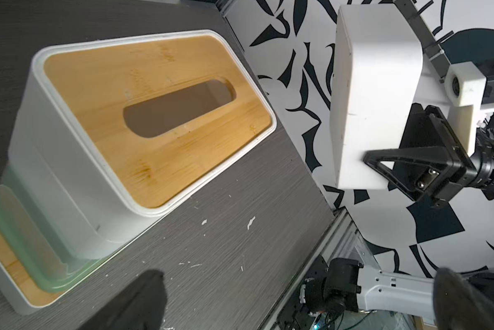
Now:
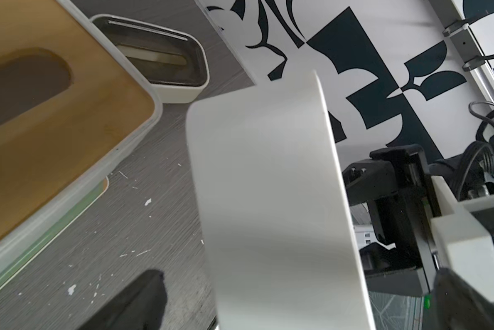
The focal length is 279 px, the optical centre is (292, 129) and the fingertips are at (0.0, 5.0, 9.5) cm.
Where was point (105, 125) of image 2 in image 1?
[250, 125]
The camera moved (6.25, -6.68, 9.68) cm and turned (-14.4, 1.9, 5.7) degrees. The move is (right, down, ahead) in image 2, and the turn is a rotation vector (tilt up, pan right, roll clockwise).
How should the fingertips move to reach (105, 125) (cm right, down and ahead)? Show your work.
In image 1: (250, 125)
Lens distortion: small
With the camera's turn undone = (250, 125) rotated by (14.4, -1.9, -5.7) degrees = (235, 58)
Disparity in x = 235 - 105 = 130 px
Pixels from centre = 235 - 292 = -57 px
Depth = (focal length * move right - pixels from centre * move ahead) / disparity = (279 * 6.25 - (-57) * 9.68) / 130 = (1743.75 - (-551.76)) / 130 = 2295.51 / 130 = 17.7 cm
Right of the camera = (x - centre x) * depth / focal length = (105 - 292) * 17.7 / 279 = -11.9 cm
Down from the camera = (y - centre y) * depth / focal length = (125 - 129) * 17.7 / 279 = -0.3 cm
Offset = (right, down, depth) - fingertips = (-11.9, -0.3, 17.7) - (0.0, 5.0, 9.5) = (-11.9, -5.3, 8.2) cm
Between the fingers? no
